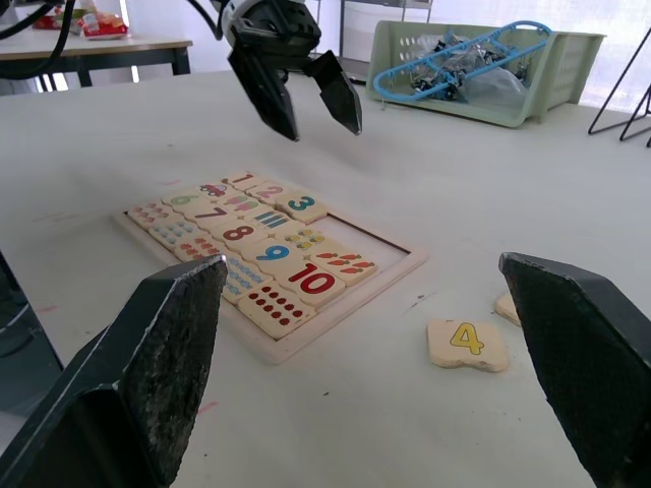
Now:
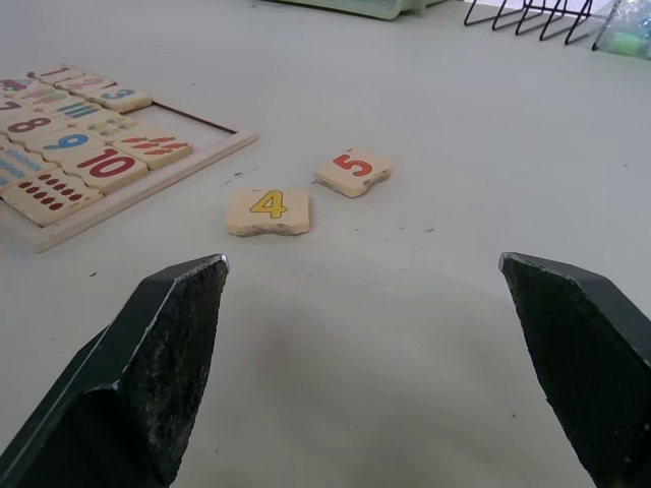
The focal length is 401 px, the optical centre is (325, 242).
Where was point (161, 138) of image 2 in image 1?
[349, 255]
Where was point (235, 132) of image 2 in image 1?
[409, 252]
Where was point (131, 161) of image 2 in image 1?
[331, 278]
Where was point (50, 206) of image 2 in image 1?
[280, 321]
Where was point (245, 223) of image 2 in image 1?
[450, 356]
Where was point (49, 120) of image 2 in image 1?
[252, 229]
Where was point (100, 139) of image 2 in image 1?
[298, 252]
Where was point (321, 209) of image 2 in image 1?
[509, 345]
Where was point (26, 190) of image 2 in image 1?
[256, 302]
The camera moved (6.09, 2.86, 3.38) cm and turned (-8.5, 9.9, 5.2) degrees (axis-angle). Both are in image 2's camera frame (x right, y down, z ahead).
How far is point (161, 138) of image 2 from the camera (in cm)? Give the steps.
In image 1: (349, 255)
Lens distortion: small
With the camera's turn undone = (349, 255) rotated by (8.5, -9.9, -5.2) degrees = (278, 196)
Shift in x = 278 - 161 = 117 px
Pixels from centre = 278 - 325 = -47 px
Depth = (focal length · move right - pixels from centre · move ahead) / shift = (401 · 6.09 - (-47) · 3.38) / 117 = (2442.09 - (-158.86)) / 117 = 2600.95 / 117 = 22.2 cm
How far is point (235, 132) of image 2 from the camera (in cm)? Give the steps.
In image 1: (409, 252)
Lens distortion: small
With the camera's turn undone = (409, 252) rotated by (8.5, -9.9, -5.2) degrees = (337, 188)
Shift in x = 337 - 235 = 102 px
Pixels from centre = 337 - 325 = 12 px
Depth = (focal length · move right - pixels from centre · move ahead) / shift = (401 · 6.09 - 12 · 3.38) / 102 = (2442.09 - 40.56) / 102 = 2401.53 / 102 = 23.5 cm
